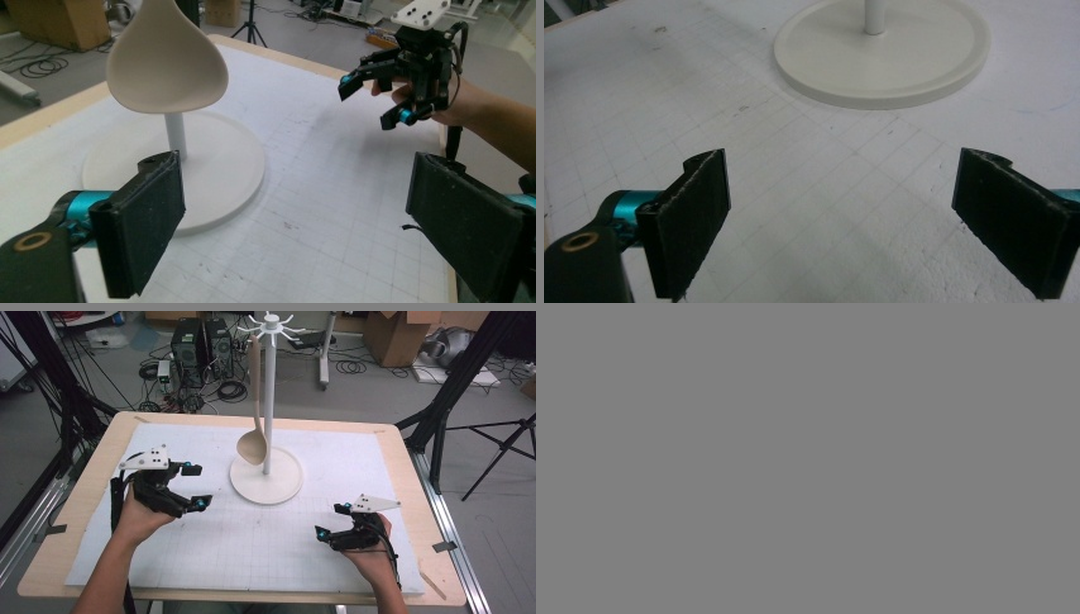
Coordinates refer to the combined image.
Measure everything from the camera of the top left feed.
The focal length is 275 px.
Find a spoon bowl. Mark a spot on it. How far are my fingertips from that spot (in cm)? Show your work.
Where the fingertips would meet: at (293, 166), depth ≈ 11.2 cm
Spoon bowl: at (164, 62), depth ≈ 19.1 cm
Ahead = object depth - fingertip depth = 19.1 - 11.2 = 7.9 cm
Right of the fingertips ≈ -8.2 cm
Down from the fingertips ≈ -6.9 cm
Total distance = √(ahead² + right² + down²) = √(7.9² + (-8.2)² + (-6.9)²) = 13.3 cm
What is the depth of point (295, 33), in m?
2.647
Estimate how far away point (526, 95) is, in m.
2.126
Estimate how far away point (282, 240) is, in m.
0.276
